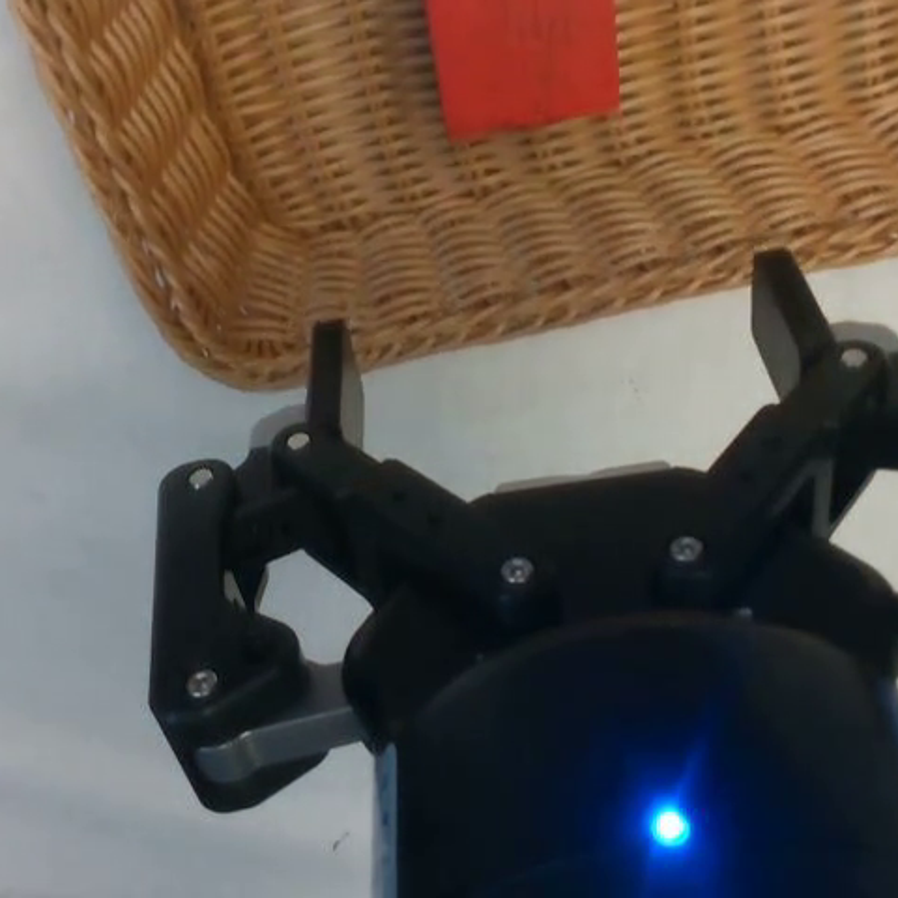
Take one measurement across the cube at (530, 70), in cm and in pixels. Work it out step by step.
Real size ≈ 4.9 cm
Opposite edges: (436, 70), (618, 70)
Size in the image = 618 - 436 = 182 px
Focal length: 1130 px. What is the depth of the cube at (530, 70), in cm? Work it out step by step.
Distance from the camera = focal length * real size / size in the image = 1130 * 4.9 / 182 = 30.4 cm
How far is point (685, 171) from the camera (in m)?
0.374
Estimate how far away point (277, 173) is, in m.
0.382
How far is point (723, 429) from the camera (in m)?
0.461
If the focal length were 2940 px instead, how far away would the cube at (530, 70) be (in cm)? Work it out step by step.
Distance from the camera = focal length * real size / size in the image = 2940 * 4.9 / 182 = 79.2 cm
